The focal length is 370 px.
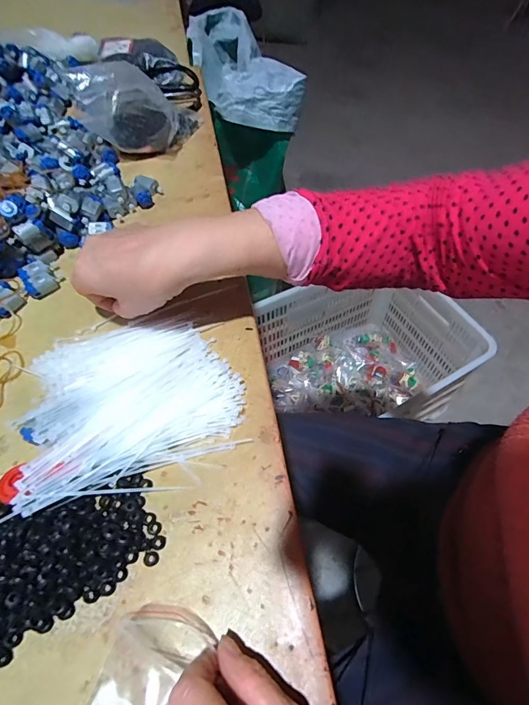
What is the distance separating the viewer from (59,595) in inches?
10.02

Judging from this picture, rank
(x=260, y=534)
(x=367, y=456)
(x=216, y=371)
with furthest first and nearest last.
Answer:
(x=367, y=456) → (x=216, y=371) → (x=260, y=534)

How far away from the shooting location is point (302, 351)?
1147mm

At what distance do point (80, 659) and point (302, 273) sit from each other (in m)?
0.31

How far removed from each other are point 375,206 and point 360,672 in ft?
1.35

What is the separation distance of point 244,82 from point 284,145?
10.5 centimetres

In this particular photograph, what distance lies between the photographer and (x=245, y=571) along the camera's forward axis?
260 millimetres

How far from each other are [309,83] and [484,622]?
2.83 m

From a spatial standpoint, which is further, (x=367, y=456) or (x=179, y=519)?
(x=367, y=456)

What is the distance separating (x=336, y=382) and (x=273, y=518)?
0.76 m

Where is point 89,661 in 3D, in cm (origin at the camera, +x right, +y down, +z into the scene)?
(-11.0, 19.9, 24.0)

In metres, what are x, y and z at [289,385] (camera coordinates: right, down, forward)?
(0.082, 0.100, 1.076)

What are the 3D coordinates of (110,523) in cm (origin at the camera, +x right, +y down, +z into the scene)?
(-10.9, 12.5, 27.6)

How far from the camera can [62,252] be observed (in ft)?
1.50

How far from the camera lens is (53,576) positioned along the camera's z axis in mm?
256

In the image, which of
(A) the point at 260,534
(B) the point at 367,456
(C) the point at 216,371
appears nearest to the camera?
(A) the point at 260,534

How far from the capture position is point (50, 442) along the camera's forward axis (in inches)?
12.22

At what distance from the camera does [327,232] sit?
302mm

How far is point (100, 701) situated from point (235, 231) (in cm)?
32.8

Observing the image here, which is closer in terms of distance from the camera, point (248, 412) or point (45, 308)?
point (248, 412)

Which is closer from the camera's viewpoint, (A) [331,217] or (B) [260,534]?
(B) [260,534]

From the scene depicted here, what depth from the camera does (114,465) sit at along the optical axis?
0.30m

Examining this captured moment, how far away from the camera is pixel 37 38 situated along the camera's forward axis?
0.65m
